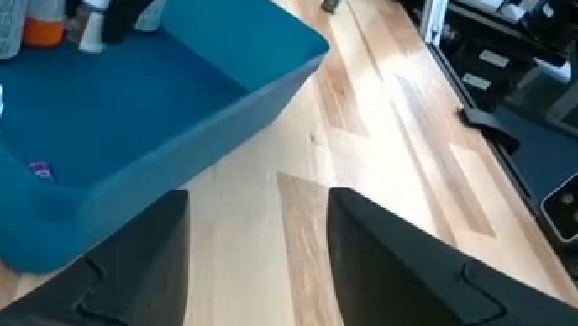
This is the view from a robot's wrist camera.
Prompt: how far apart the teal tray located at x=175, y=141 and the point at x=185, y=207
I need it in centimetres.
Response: 14.7cm.

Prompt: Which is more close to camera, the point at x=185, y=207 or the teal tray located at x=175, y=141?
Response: The point at x=185, y=207.

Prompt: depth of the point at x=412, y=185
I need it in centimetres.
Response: 42.8cm.

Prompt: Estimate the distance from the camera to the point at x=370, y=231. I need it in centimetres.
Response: 8.7cm.

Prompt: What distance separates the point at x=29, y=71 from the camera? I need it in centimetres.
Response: 31.9cm.

